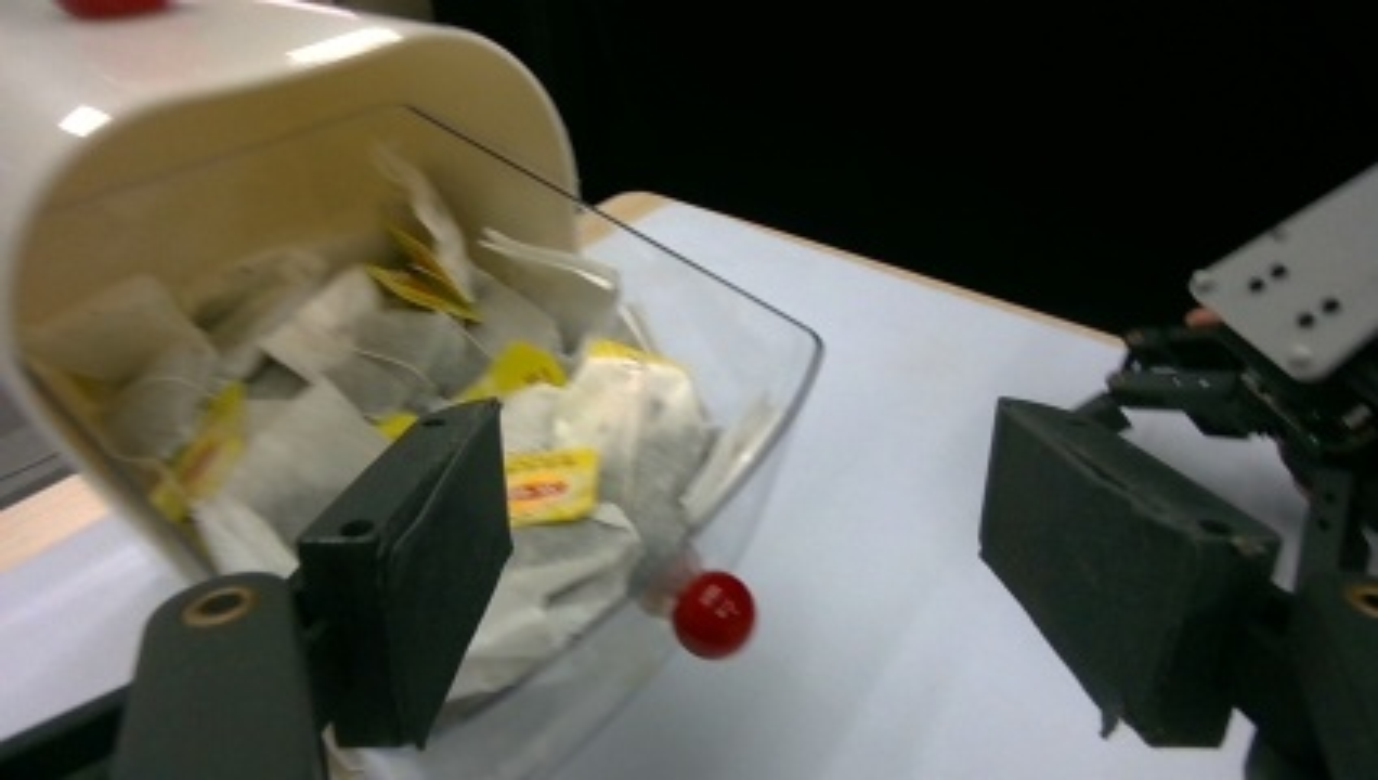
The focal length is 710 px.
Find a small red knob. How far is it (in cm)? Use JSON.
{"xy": [716, 612], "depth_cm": 13.4}
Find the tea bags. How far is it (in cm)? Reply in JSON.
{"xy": [609, 433], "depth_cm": 16.6}
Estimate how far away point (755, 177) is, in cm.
117.3
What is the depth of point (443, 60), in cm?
16.0
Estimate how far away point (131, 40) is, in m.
0.140
